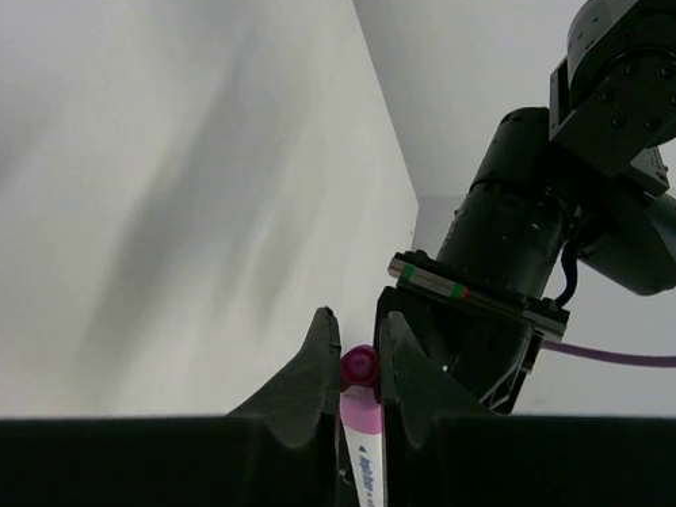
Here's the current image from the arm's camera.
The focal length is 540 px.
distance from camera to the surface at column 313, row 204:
51.7 centimeters
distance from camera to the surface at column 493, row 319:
22.9 centimeters
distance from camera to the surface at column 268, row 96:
44.2 centimeters
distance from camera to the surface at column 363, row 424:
13.5 centimeters
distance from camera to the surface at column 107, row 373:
28.9 centimeters
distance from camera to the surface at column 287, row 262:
47.0 centimeters
